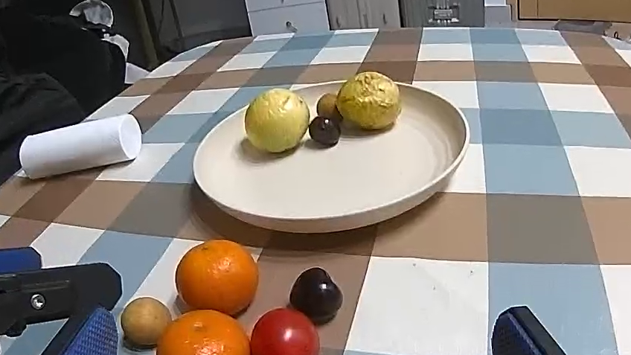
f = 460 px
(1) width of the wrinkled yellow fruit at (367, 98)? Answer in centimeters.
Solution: 4.9 centimetres.
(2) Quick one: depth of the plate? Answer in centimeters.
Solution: 31.3 centimetres.
